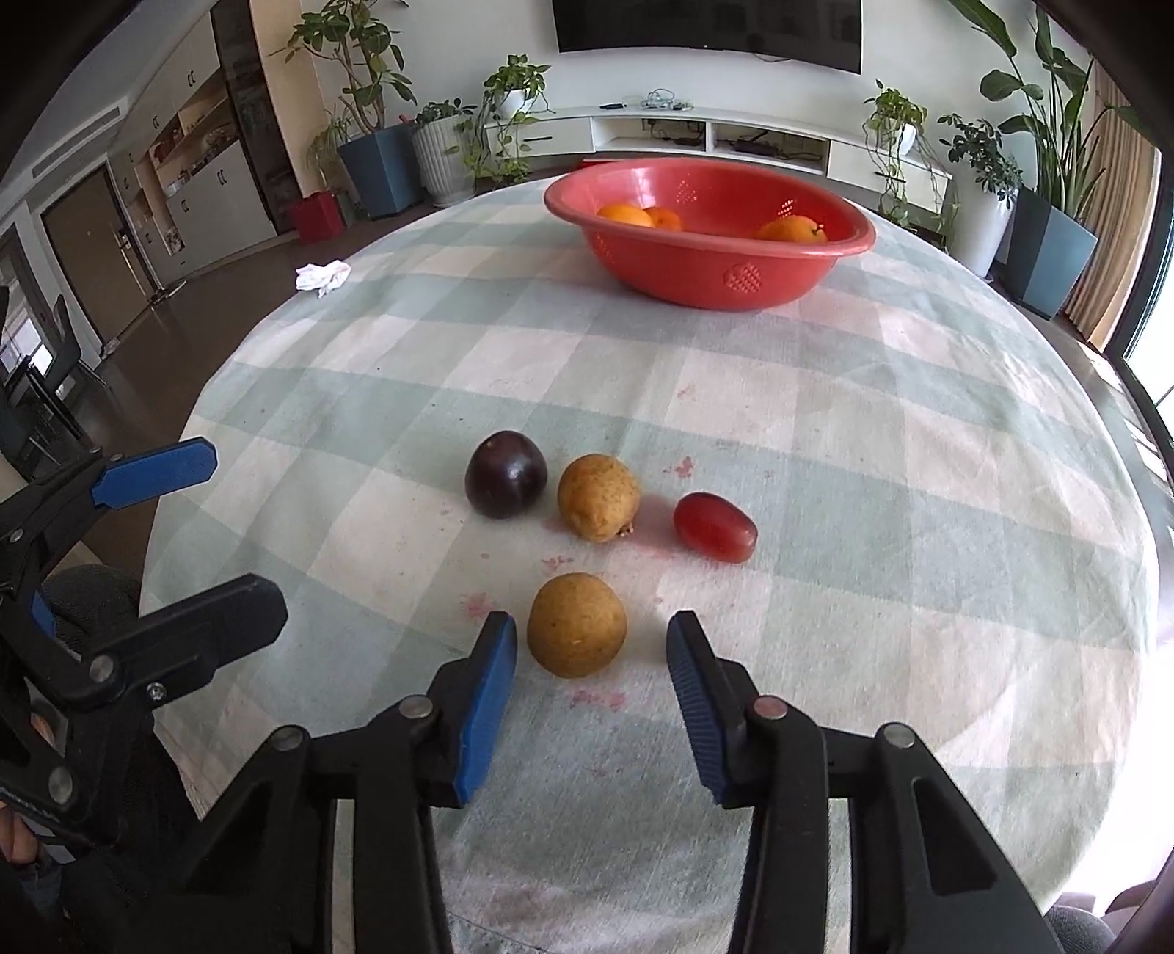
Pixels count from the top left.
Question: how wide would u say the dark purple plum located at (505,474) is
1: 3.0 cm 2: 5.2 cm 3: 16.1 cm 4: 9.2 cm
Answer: 1

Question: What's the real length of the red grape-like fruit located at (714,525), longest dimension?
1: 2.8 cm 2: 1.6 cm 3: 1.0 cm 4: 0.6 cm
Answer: 1

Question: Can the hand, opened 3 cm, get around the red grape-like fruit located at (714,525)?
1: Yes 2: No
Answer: 1

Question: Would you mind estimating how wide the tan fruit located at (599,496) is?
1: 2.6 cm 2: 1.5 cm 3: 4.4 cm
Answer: 1

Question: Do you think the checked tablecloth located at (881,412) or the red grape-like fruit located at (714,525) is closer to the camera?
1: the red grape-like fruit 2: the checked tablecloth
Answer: 1

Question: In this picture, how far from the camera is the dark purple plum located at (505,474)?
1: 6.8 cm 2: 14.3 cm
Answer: 2

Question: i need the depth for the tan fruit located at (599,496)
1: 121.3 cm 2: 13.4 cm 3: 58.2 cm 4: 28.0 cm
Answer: 2

